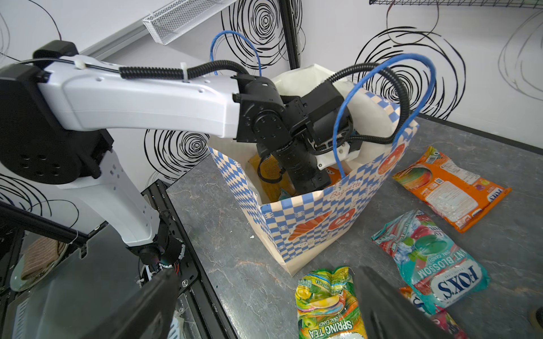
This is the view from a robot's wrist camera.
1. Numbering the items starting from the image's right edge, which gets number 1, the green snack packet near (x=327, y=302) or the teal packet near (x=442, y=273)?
the teal packet
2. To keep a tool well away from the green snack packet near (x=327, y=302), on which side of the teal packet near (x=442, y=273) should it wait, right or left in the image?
right
